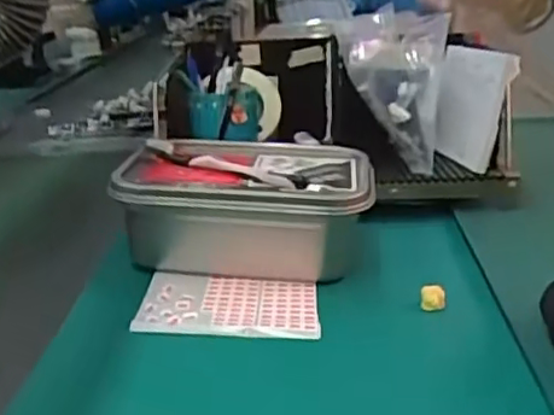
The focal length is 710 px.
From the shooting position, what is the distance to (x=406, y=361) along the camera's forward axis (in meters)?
0.57

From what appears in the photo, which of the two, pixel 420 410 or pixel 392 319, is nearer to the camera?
pixel 420 410

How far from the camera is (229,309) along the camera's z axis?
60.7cm

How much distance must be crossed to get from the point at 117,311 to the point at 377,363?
0.22m

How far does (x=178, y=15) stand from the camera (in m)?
2.29

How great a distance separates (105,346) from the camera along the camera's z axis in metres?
0.56

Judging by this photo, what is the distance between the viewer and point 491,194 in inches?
31.46

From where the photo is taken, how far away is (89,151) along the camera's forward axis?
1.00 meters

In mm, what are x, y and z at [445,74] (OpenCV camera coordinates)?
(201, -159, 858)

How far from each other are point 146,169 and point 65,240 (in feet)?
0.53

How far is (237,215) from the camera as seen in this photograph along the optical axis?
615mm

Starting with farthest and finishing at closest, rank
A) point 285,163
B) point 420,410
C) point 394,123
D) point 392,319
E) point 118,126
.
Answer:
1. point 118,126
2. point 394,123
3. point 285,163
4. point 392,319
5. point 420,410

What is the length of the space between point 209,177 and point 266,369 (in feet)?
0.62

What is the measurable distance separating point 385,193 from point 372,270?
0.578ft

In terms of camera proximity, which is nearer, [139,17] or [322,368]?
[322,368]

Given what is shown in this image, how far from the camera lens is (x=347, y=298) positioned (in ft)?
2.04

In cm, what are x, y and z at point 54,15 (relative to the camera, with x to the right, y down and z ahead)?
(-57.6, -50.0, 181.3)

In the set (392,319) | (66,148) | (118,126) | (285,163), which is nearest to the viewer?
(392,319)

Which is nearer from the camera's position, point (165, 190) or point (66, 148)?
point (165, 190)

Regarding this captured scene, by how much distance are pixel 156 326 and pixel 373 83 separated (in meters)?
0.48

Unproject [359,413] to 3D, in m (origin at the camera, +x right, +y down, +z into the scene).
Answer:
(0.063, 0.157, 0.547)

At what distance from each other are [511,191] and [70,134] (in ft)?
2.19

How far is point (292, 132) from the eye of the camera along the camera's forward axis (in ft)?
3.13
